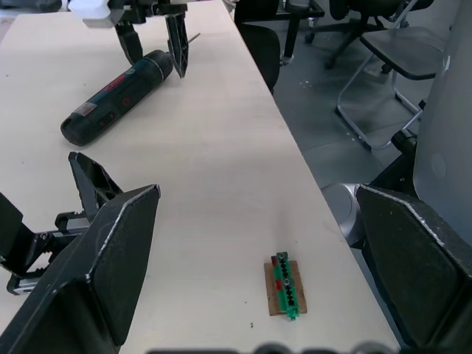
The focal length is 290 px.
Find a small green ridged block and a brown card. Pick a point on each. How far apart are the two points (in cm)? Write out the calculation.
Small green ridged block: at (282, 273), depth ≈ 22.3 cm
Brown card: at (273, 299), depth ≈ 22.0 cm
Gap across the image ≈ 2.1 cm
Depth gap = 22.3 - 22.0 = 0.3 cm
Total distance = sqrt(gap across the image^2 + depth gap^2) = sqrt(2.1^2 + 0.3^2) = 2.1 cm
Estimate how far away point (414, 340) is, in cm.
7.2
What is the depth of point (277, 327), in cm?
20.9
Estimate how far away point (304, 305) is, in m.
0.217
